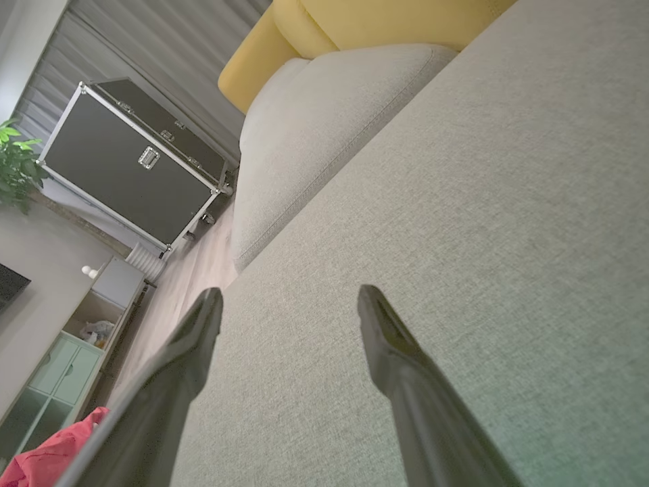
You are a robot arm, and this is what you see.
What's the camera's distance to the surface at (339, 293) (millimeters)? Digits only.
256

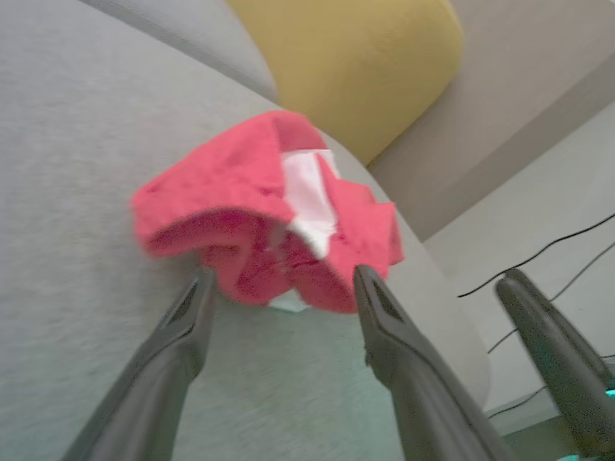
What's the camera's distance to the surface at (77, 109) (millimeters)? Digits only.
206

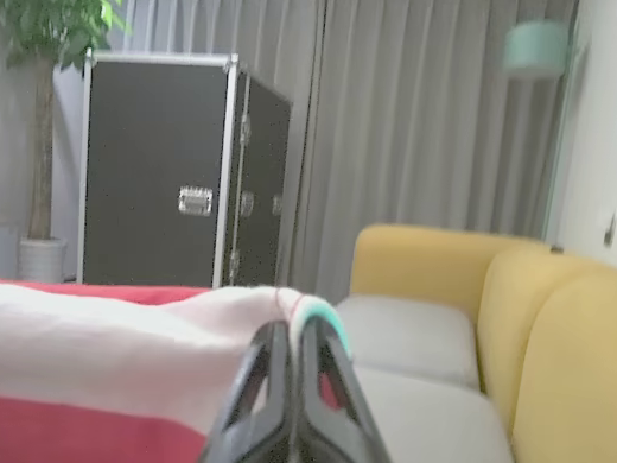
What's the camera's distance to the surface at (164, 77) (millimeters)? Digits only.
2627

